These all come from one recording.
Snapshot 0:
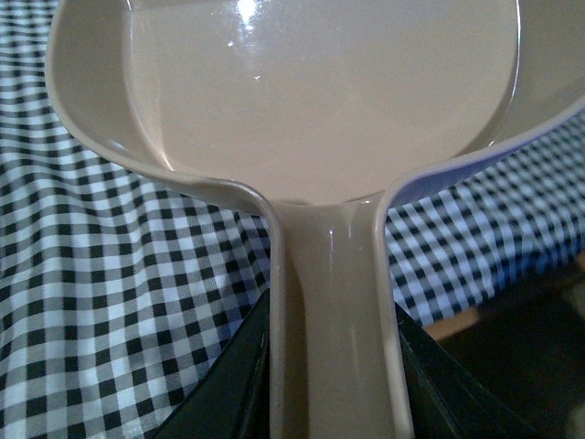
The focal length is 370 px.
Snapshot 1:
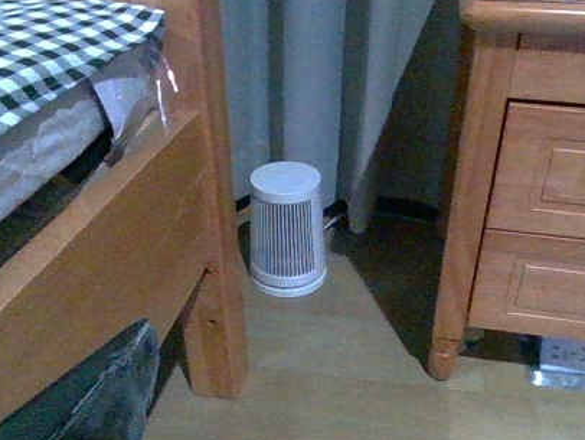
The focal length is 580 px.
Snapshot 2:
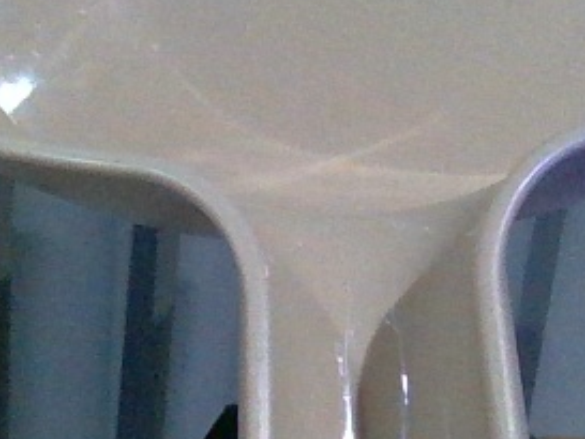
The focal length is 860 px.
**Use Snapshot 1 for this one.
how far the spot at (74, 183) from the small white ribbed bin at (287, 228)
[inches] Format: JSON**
{"result_in": 20.4}

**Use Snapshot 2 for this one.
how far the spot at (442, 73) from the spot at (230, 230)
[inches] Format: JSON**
{"result_in": 4.0}

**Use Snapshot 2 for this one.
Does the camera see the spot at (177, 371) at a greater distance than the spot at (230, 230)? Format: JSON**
{"result": true}

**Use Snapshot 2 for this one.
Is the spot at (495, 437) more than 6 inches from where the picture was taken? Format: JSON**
{"result": false}

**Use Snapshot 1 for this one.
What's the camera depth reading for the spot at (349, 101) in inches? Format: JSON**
{"result_in": 36.0}

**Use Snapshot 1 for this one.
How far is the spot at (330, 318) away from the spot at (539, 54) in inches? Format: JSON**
{"result_in": 20.3}

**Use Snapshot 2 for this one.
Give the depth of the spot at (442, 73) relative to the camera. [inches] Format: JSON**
{"result_in": 7.0}

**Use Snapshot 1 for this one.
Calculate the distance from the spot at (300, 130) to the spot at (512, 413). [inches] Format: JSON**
{"result_in": 20.3}

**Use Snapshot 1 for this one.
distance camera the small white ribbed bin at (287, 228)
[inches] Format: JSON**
{"result_in": 34.7}

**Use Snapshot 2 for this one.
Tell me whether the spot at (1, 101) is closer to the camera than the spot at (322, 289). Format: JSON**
{"result": false}

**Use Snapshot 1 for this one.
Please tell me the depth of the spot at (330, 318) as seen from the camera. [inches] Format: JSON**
{"result_in": 34.9}

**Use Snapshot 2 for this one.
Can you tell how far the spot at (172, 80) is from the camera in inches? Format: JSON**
{"result_in": 7.3}

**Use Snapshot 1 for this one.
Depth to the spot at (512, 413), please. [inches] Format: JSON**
{"result_in": 28.1}

